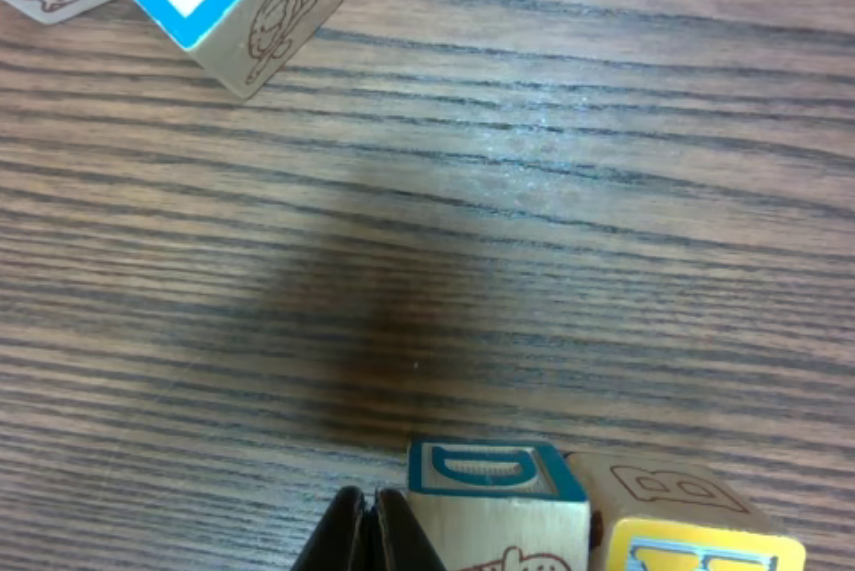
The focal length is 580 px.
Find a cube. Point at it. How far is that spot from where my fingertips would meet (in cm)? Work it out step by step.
Where the fingertips would meet: pixel (365, 521), depth ~ 9.5 cm
Cube: pixel (697, 562), depth ~ 8.9 cm
Forward = object depth - fingertip depth = 8.9 - 9.5 = -0.6 cm
Right of the fingertips ~ 5.2 cm
Down from the fingertips ~ 0.5 cm
Total distance = sqrt(forward**2 + right**2 + down**2) = sqrt((-0.6)**2 + 5.2**2 + 0.5**2) = 5.3 cm
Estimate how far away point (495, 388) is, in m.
0.120
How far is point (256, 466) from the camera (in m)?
0.127
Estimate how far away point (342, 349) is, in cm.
12.2
